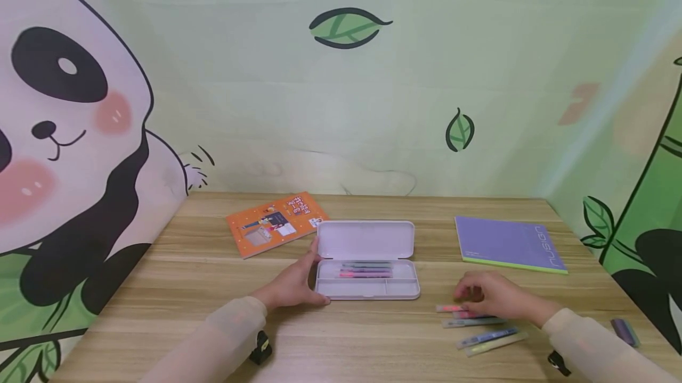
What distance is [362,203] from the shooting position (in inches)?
30.32

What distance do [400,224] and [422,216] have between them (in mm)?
162

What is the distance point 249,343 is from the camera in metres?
0.39

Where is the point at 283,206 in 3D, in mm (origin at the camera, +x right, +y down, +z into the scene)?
(-165, 44, 732)

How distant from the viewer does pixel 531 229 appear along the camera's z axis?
0.68 metres

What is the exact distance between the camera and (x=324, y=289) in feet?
1.77

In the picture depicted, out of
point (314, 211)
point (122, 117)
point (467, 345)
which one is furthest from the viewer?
point (314, 211)

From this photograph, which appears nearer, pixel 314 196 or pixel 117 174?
pixel 117 174

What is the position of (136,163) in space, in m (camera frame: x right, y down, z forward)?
(-0.443, -0.065, 0.584)

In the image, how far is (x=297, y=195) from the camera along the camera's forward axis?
0.77 meters

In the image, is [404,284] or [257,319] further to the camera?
[404,284]

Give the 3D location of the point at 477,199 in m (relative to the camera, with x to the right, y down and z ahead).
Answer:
(0.375, 0.025, 0.783)

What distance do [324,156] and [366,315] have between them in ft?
1.34

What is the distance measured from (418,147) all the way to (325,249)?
0.34 metres

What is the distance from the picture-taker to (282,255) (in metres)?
0.62

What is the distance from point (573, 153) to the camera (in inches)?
25.61

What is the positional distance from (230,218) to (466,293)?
56.1cm

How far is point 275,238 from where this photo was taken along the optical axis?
643 millimetres

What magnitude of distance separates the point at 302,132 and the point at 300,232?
0.26 metres

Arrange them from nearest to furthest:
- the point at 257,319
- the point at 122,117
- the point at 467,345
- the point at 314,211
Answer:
the point at 257,319, the point at 467,345, the point at 122,117, the point at 314,211

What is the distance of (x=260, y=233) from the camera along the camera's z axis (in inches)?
25.64

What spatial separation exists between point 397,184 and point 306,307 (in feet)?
1.37

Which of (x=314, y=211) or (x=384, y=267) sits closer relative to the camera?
(x=384, y=267)
